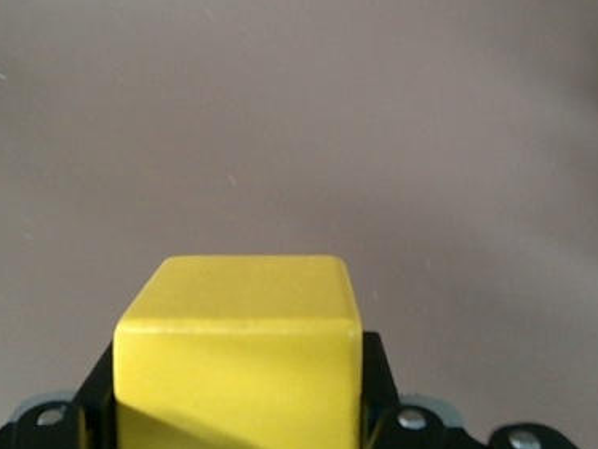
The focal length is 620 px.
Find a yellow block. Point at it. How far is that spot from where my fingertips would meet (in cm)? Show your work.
Where the fingertips would meet: at (252, 365), depth ~ 16.4 cm
Yellow block: at (237, 349), depth ~ 13.1 cm
Forward = object depth - fingertip depth = 13.1 - 16.4 = -3.3 cm
Right of the fingertips ~ -0.1 cm
Down from the fingertips ~ -1.5 cm
Straight-line distance = sqrt(forward**2 + right**2 + down**2) = sqrt((-3.3)**2 + (-0.1)**2 + (-1.5)**2) = 3.6 cm
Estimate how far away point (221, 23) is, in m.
0.52
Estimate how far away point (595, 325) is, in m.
0.56
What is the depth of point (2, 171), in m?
0.55
